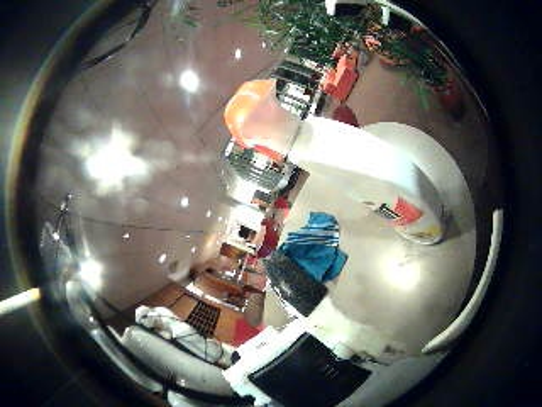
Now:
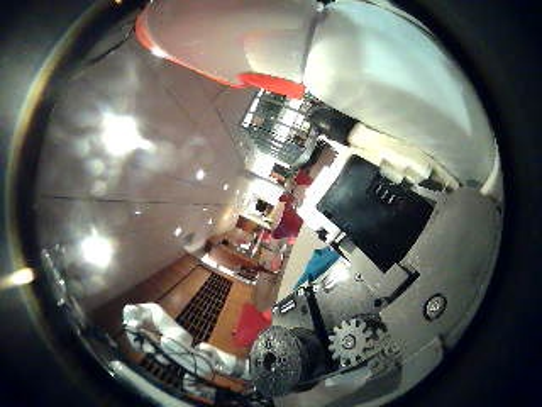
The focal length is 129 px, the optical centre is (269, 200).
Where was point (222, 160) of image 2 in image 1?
[206, 188]
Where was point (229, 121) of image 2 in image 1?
[212, 150]
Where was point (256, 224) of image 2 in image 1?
[240, 250]
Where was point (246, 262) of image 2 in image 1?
[232, 289]
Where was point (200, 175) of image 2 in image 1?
[185, 202]
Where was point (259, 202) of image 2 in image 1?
[242, 228]
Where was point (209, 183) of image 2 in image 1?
[193, 211]
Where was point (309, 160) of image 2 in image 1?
[287, 185]
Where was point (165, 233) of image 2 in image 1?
[150, 260]
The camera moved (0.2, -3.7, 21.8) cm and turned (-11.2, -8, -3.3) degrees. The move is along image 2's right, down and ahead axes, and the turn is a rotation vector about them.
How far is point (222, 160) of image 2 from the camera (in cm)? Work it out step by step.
Same point in image 1: (206, 188)
Lens distortion: small
Corrected for the turn = (206, 188) rotated by (11.2, 8, 3.3) degrees = (227, 160)
Parallax in x = 227 − 222 = 5 px, too small to triangulate
Depth by eye ≈ 362.2 cm
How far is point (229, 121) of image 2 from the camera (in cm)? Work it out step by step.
Same point in image 1: (212, 150)
Lens distortion: too large to triangulate
Depth by eye ≈ 300.2 cm
